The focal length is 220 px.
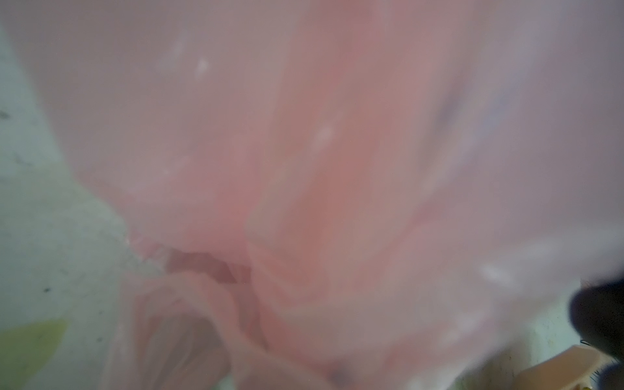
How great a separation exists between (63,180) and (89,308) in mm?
40

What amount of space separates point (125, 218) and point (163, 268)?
0.02 m

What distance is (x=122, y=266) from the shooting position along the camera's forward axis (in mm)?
76

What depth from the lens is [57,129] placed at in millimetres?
77

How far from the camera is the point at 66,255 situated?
6.9 centimetres

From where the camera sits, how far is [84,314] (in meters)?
0.07

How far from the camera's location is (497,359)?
9.13 inches

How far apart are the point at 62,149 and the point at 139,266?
0.154 ft

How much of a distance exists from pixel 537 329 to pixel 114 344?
0.48 metres

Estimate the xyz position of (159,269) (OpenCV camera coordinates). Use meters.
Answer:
(-0.060, 0.030, 0.089)

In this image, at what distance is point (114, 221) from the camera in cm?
7.5

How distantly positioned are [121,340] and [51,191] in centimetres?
5.2

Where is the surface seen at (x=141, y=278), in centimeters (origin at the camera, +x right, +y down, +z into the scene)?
(-6.4, 3.3, 8.6)

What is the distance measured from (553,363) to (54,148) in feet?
1.19

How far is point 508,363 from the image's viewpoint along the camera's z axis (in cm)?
24.4

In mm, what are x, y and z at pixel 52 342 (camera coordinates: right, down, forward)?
(-77, 43, 66)

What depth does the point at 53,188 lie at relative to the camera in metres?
0.07

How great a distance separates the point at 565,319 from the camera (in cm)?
40.1
